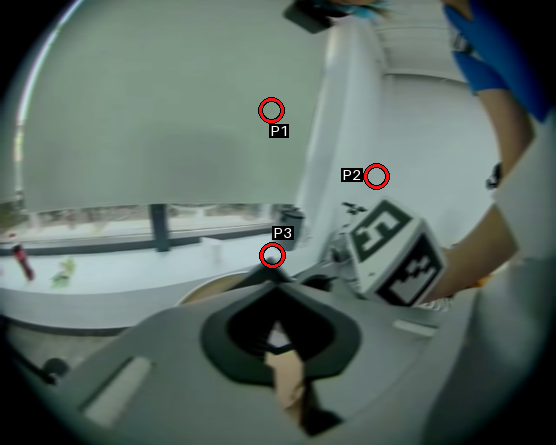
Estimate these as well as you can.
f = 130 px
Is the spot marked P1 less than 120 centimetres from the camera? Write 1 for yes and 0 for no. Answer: 1
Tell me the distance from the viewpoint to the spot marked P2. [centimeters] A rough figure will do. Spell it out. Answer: one hundred forty-three centimetres
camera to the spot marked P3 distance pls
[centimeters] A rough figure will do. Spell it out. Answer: eighty-seven centimetres
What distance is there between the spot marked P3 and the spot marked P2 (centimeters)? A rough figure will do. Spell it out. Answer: one hundred sixty-five centimetres
